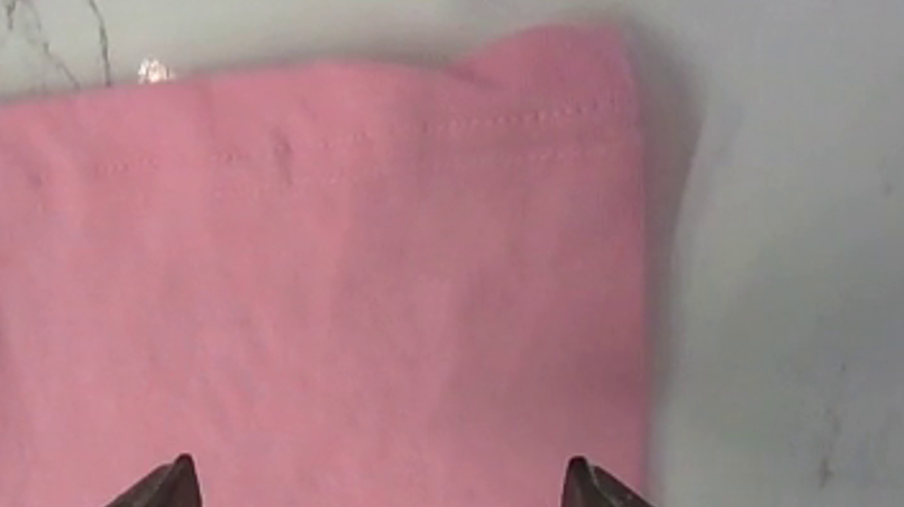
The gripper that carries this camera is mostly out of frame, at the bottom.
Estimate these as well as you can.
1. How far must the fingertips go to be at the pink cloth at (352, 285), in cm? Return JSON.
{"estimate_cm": 5.2}
